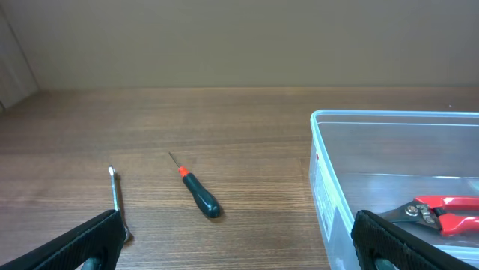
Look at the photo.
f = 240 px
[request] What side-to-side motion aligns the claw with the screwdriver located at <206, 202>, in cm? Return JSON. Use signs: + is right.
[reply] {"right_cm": -3.9}
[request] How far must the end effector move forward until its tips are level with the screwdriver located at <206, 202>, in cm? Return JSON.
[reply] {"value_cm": 15.7}
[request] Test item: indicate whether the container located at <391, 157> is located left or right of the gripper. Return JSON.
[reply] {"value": "right"}
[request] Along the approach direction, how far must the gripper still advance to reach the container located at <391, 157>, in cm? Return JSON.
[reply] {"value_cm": 21.1}
